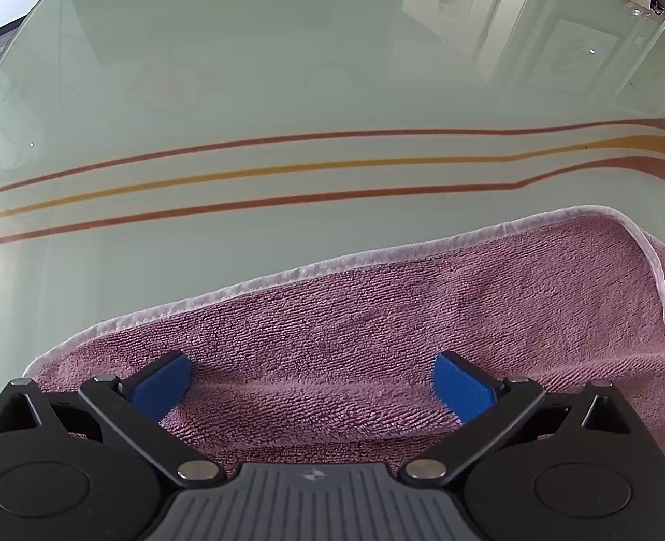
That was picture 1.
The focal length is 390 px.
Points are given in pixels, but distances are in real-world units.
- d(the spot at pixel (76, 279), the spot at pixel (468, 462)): 17 centimeters
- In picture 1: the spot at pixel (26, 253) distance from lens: 16 centimeters
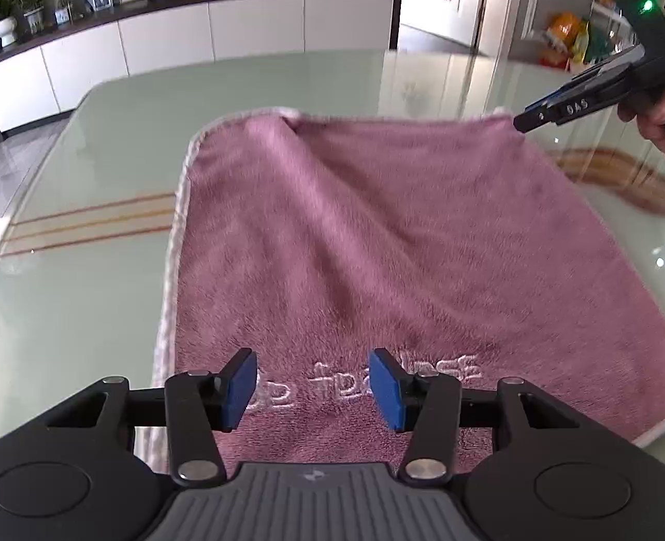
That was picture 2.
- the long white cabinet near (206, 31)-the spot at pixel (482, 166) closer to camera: the spot at pixel (482, 166)
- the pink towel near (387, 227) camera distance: 25 centimeters
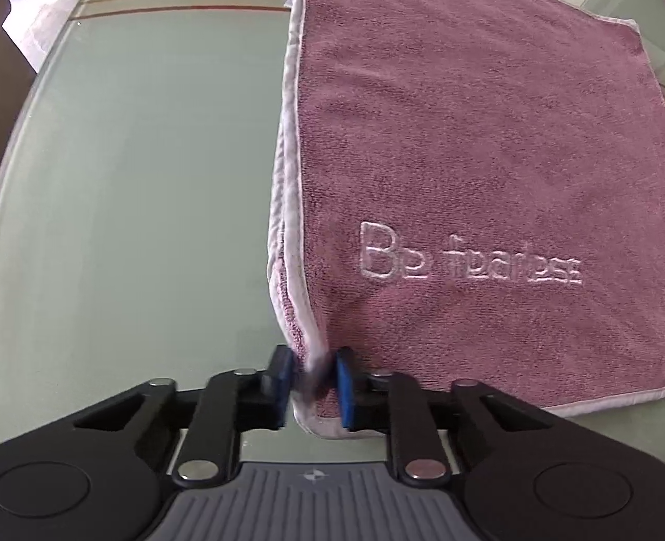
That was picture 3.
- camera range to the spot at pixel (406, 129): 18 centimeters
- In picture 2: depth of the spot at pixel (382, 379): 12 centimeters
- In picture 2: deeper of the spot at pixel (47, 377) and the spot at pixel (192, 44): the spot at pixel (192, 44)
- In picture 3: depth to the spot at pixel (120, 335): 16 centimeters
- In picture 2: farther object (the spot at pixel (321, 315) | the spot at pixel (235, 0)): the spot at pixel (235, 0)
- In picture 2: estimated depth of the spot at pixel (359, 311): 21 centimeters
